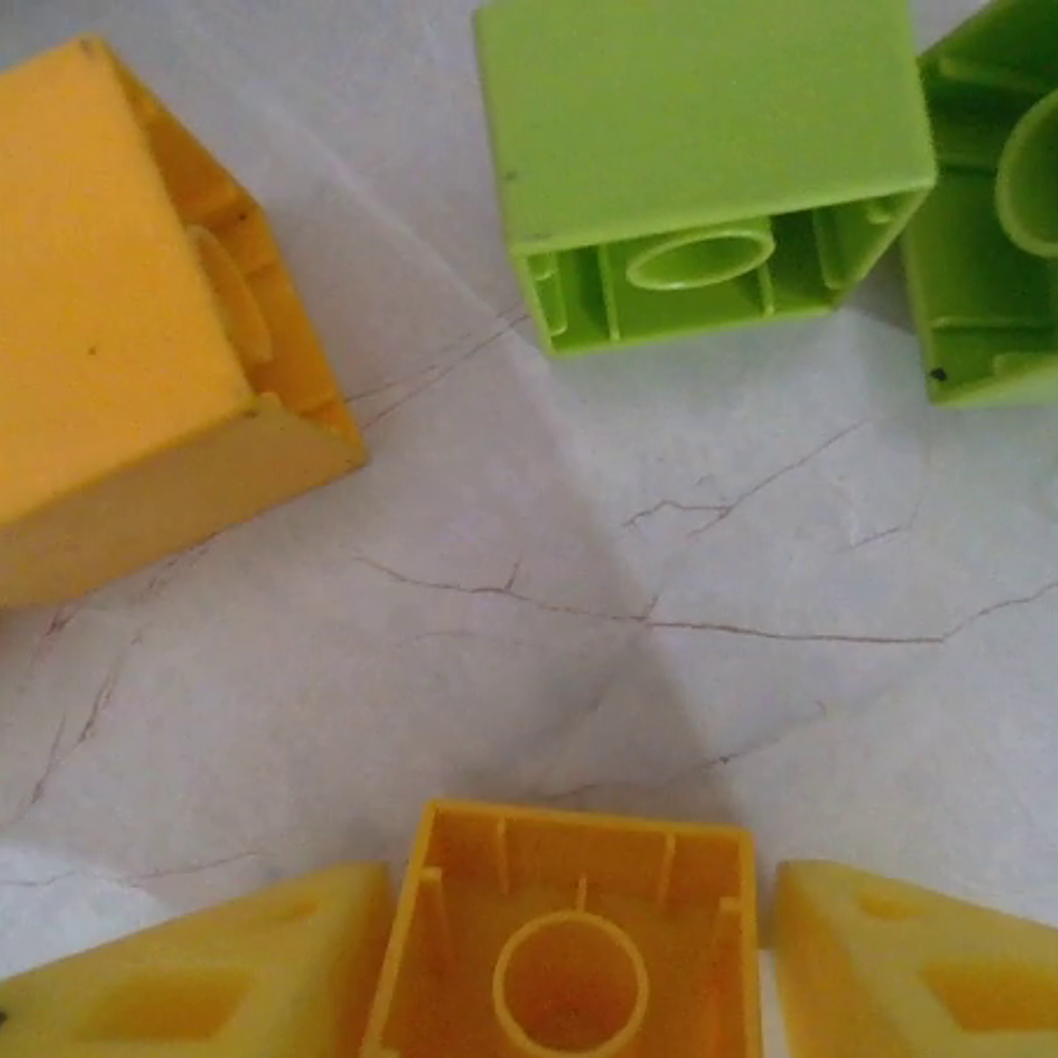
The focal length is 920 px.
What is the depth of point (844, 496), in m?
0.095
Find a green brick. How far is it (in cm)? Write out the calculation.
Position in the image: (706, 141)
Edge pixels: (499, 181), (927, 123)
Span in the image = sqrt((927 - 499)^2 + (181 - 123)^2) = 432 px
Actual span: about 3.1 cm
Distance = focal length * actual span / span in the image = 920 * 3.1 / 432 = 6.6 cm
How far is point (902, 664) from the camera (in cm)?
9.4
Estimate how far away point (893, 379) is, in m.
0.095
